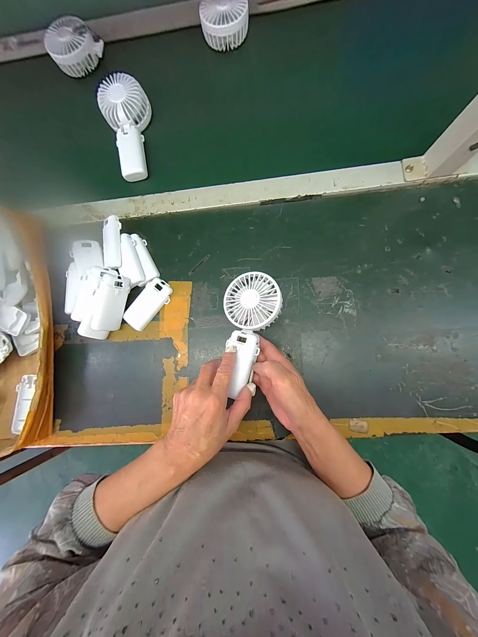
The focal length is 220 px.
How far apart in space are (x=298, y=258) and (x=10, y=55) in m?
0.756

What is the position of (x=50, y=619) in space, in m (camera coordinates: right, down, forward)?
(-0.143, 0.228, 0.166)

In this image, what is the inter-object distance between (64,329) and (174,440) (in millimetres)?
309

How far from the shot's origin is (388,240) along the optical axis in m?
0.368

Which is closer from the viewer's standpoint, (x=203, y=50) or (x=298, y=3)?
(x=298, y=3)

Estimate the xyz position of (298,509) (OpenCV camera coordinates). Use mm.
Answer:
(60, 195, 224)

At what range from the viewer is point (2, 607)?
0.604ft

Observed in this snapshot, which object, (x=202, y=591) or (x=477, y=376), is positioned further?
(x=477, y=376)

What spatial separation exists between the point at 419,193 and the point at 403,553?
49.4 centimetres

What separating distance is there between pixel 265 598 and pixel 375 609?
8.2 cm

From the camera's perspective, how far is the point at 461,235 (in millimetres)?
351

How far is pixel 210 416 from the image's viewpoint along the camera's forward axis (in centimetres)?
24.6

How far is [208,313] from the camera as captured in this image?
0.381 m

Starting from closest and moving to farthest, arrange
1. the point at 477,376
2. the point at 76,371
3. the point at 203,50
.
the point at 477,376 → the point at 76,371 → the point at 203,50

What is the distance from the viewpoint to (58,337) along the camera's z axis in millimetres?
394

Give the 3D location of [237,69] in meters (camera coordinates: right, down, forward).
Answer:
(-0.004, -0.564, 0.497)

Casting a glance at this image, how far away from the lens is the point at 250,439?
1.142ft

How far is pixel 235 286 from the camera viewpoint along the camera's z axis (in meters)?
0.346

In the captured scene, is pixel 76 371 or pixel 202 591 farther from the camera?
pixel 76 371

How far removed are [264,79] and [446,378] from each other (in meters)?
0.720

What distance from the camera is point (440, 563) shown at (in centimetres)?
21.7

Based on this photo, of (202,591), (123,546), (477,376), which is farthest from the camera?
(477,376)

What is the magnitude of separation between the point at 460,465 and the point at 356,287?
112.8cm
